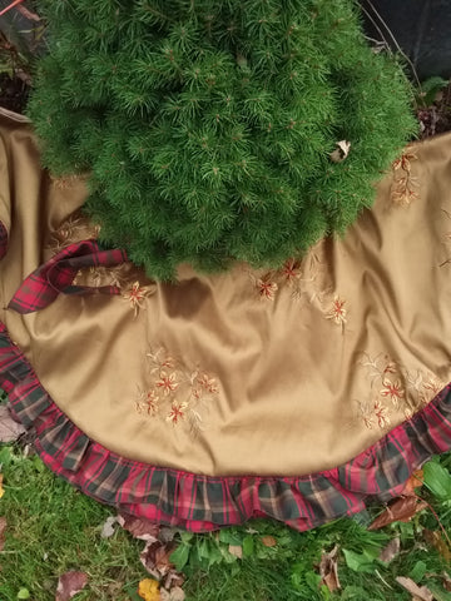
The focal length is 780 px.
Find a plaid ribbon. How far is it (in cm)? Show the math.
Location: (64, 276)
Edges: (8, 306), (124, 251)
Apparent size = √((124 − 8)² + (306 − 251)²) = 128 px
Physical size ≈ 18.6 cm
Depth = focal length × physical size / apparent size = 780 × 18.6 / 128 = 113.3 cm
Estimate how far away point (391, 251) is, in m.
1.141
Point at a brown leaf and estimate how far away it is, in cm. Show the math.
Location: (399, 511)
Edges: (368, 527), (425, 501)
Apparent size = √((425 − 368)² + (527 − 501)²) = 63 px
Physical size ≈ 9.2 cm
Depth = focal length × physical size / apparent size = 780 × 9.2 / 63 = 113.9 cm
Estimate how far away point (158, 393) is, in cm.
114.5
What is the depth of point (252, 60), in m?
0.841
